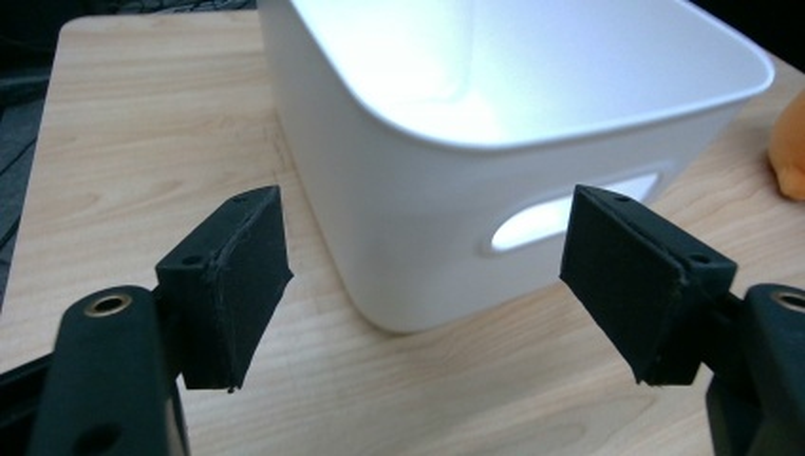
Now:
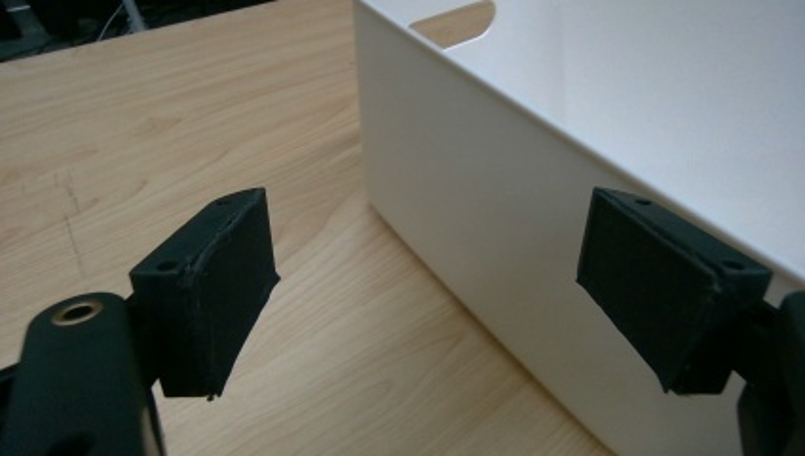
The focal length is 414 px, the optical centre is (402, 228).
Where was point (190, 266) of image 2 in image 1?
on the gripper
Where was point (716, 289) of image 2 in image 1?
on the gripper
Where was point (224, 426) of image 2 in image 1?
[414, 425]
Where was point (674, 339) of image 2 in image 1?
on the gripper
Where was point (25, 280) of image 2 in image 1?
hidden
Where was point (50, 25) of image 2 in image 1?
out of view
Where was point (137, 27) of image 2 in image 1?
out of view
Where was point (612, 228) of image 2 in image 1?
on the gripper
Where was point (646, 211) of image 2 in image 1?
on the gripper
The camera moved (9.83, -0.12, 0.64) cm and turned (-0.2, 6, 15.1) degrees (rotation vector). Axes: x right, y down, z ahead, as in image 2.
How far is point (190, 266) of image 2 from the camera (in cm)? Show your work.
In image 1: it moves with the camera, so can't triangulate
Depth ≈ 6.8 cm
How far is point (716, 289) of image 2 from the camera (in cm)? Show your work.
In image 1: it moves with the camera, so can't triangulate
Depth ≈ 6.5 cm
